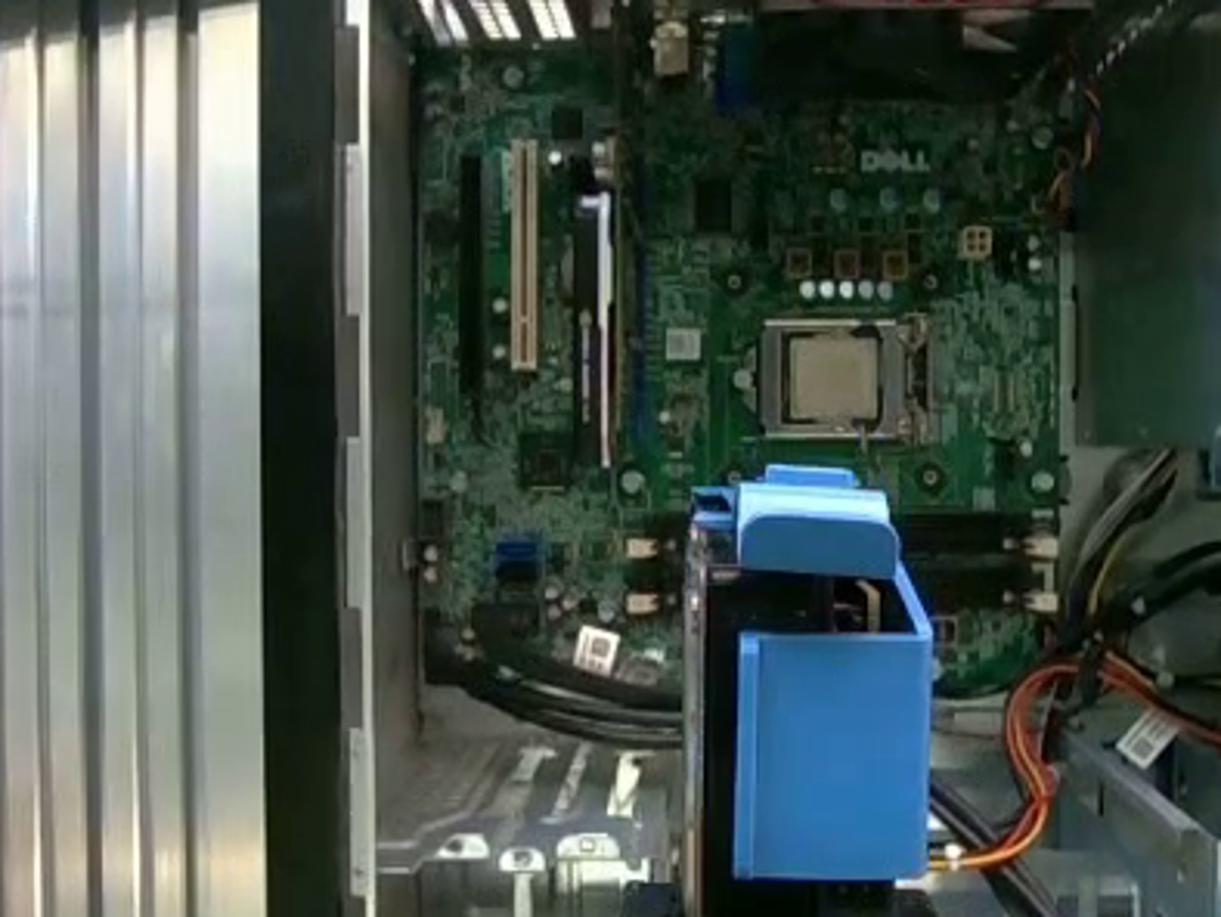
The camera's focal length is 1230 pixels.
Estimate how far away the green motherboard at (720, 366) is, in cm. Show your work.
True size ≈ 24.4 cm
Endpoints: (421, 340), (1057, 396)
Size in pixels = √((1057 - 421)² + (396 - 340)²) = 638 px
Depth = focal length · true size / size in pixels = 1230 · 24.4 / 638 = 47.0 cm
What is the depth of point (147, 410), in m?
0.48
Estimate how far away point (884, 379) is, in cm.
46.1
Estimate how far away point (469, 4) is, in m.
0.41
